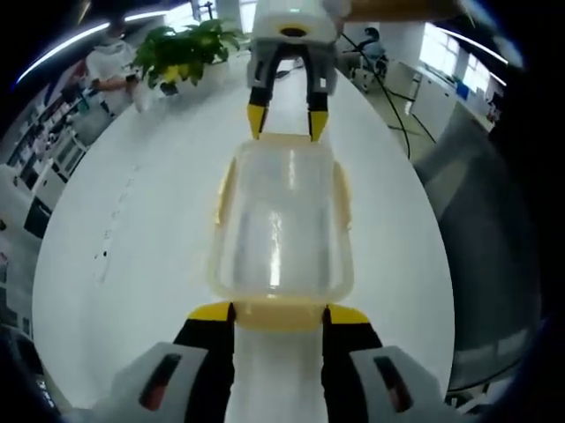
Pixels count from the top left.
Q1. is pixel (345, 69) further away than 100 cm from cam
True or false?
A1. true

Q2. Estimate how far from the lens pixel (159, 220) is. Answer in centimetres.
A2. Roughly 25.4 cm.

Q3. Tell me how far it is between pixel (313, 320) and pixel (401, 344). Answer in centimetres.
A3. The distance is about 16.7 cm.

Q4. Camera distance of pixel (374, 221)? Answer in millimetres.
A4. That's 242 mm.

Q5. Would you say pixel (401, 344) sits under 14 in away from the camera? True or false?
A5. true

